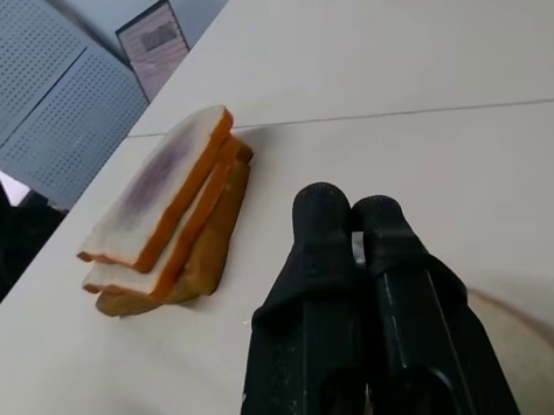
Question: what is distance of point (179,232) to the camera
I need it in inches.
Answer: 11.0 inches

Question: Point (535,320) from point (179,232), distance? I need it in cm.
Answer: 19.6 centimeters

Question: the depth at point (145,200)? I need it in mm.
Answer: 313 millimeters

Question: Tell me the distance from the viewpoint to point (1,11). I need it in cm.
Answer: 128.4 centimeters

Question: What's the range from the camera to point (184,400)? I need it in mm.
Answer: 240 millimeters

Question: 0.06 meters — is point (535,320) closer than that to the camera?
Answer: no

